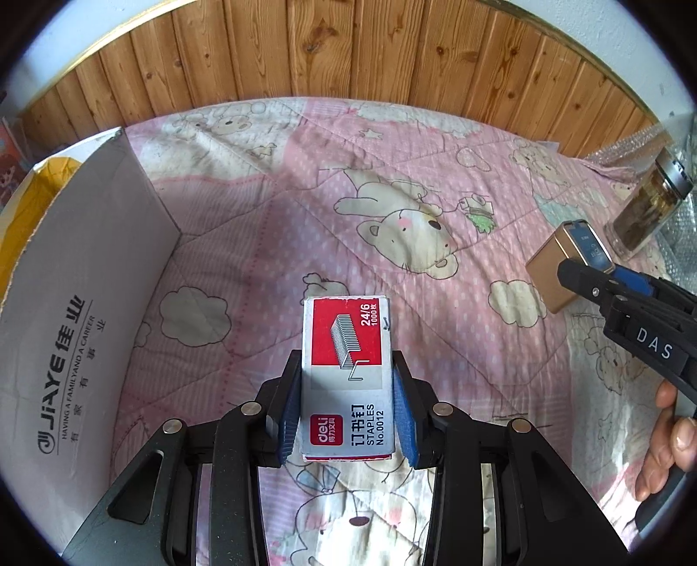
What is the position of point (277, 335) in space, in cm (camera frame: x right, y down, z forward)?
(-4.5, 3.1, 17.2)

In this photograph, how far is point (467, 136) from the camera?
1.002 feet

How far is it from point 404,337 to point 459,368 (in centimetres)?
4.5

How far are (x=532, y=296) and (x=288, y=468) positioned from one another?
0.229 m

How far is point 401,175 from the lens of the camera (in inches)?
9.91

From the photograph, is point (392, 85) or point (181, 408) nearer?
point (181, 408)

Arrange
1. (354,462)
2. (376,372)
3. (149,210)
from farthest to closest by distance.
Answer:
(149,210) > (354,462) > (376,372)

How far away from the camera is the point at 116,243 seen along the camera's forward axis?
0.426ft

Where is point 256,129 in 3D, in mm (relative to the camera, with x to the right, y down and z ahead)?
(-113, -204, 289)

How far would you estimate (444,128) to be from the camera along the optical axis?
31.0cm

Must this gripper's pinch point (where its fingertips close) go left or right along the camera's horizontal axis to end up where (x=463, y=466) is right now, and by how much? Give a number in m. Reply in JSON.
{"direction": "right", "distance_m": 0.030}

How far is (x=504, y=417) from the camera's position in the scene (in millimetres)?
147

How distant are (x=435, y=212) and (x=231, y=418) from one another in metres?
0.226

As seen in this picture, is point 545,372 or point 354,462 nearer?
point 354,462

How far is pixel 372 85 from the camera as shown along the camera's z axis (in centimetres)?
31.9

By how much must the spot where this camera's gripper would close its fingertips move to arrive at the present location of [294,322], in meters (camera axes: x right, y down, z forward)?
(-0.033, -0.012, 0.047)

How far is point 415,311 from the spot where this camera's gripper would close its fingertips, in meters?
0.077

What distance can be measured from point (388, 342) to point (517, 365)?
128mm

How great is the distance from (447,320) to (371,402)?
0.346 ft

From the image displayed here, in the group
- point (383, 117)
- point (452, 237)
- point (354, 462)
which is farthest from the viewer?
point (383, 117)

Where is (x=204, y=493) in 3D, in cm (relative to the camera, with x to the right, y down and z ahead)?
(-8.9, 13.1, 11.7)

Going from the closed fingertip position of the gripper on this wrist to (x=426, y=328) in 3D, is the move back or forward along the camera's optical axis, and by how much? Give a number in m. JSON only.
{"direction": "forward", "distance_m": 0.048}

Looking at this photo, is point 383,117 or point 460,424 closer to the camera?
point 460,424

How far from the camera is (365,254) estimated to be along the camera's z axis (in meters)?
0.204

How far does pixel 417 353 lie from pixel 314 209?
0.143 metres

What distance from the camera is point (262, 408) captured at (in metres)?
0.078

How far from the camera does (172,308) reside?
0.580ft
